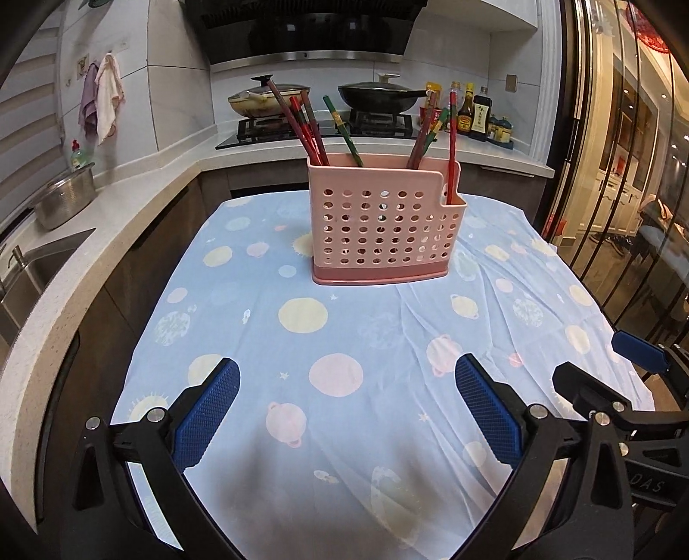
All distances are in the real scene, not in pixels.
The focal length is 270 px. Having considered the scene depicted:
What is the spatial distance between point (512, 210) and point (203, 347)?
26.27 inches

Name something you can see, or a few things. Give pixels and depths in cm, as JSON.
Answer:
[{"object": "planet-print cloth", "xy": [336, 345], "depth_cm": 25.7}]

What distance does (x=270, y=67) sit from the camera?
899mm

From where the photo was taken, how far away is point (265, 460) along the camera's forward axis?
0.167 m

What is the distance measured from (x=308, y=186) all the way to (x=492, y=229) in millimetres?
544

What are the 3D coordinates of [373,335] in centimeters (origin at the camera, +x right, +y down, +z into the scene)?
(3.0, 5.7, 26.7)

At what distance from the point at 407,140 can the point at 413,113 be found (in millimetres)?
539

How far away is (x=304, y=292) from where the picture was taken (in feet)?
1.025

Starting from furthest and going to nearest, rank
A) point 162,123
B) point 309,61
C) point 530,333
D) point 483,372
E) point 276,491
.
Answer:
point 309,61 → point 162,123 → point 530,333 → point 276,491 → point 483,372

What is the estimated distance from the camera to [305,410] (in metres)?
0.204

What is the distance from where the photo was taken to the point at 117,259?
325 millimetres

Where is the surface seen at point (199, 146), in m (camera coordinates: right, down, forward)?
(-0.575, -0.526, 0.834)

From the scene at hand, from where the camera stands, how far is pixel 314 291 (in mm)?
314

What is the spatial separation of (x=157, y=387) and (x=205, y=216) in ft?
2.240

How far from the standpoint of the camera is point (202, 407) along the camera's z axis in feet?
0.244

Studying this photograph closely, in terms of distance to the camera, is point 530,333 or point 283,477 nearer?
point 283,477

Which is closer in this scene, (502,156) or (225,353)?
(225,353)

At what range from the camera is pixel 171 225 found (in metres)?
0.528
